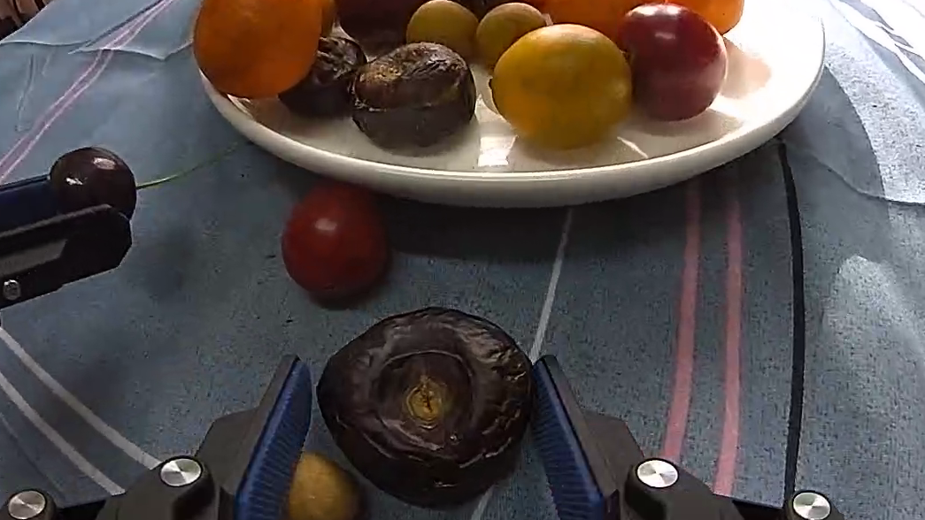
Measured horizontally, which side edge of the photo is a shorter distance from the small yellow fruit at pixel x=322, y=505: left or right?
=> left
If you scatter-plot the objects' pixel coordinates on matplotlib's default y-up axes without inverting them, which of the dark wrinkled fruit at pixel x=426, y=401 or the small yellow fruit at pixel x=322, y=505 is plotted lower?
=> the dark wrinkled fruit
